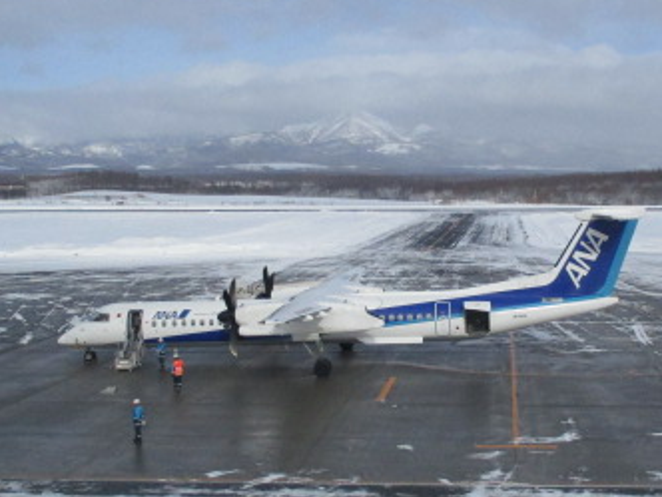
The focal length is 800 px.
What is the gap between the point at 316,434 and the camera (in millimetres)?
21147

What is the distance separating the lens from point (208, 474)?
726 inches

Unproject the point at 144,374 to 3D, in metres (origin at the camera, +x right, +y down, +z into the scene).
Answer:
(-6.54, 4.47, 29.16)

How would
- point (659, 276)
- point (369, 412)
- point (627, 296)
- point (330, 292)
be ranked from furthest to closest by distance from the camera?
1. point (659, 276)
2. point (627, 296)
3. point (330, 292)
4. point (369, 412)

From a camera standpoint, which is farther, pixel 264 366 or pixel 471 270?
pixel 471 270

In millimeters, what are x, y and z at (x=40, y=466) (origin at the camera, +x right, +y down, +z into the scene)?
(-6724, 5093, 19421)

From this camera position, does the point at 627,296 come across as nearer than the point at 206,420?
No

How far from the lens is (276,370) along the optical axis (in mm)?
29134

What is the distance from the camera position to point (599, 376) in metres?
26.1

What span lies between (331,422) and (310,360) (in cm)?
825

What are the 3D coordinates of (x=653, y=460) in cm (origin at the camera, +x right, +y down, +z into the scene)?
(752, 495, 1802)

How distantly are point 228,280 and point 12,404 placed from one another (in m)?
25.6

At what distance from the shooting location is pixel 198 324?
98.7ft

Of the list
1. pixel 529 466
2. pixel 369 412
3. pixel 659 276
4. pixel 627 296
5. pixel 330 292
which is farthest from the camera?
pixel 659 276

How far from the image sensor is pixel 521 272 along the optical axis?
52333mm

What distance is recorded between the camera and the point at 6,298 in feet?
152

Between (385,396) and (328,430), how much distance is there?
374cm

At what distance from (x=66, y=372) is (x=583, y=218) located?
18.8 metres

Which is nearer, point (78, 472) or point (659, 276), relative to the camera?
point (78, 472)

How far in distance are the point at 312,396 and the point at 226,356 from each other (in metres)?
7.48

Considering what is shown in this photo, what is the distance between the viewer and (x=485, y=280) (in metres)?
49.1

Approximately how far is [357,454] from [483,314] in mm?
9485

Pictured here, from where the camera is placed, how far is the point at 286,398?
25.1m
